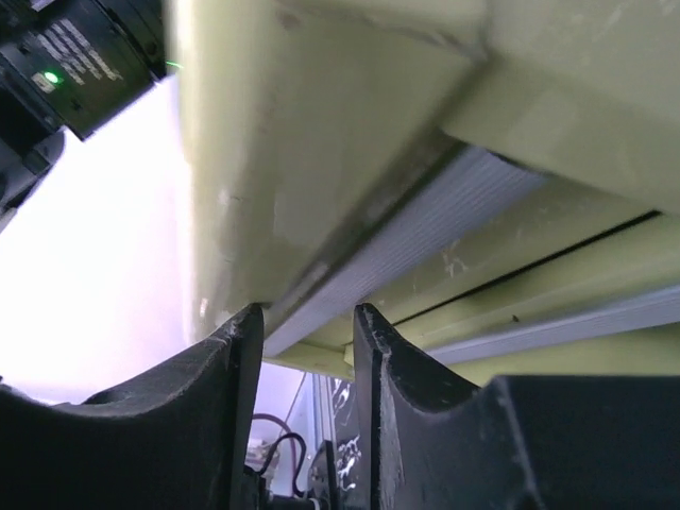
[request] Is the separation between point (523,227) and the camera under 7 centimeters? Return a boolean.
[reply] False
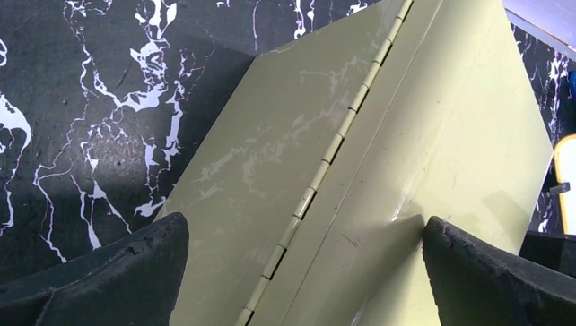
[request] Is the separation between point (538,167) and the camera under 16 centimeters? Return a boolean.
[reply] False
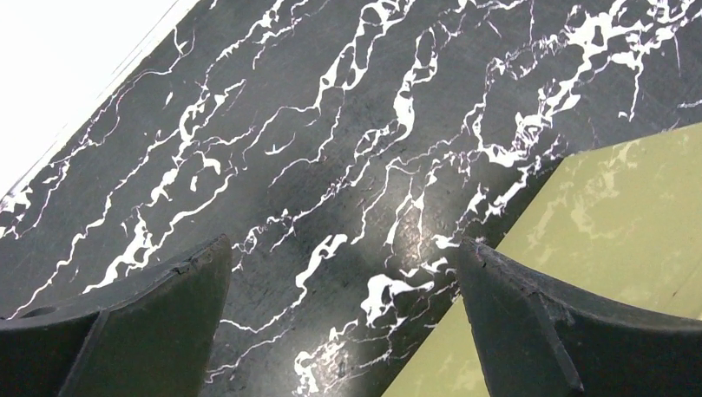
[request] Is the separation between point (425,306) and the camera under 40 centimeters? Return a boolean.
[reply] True
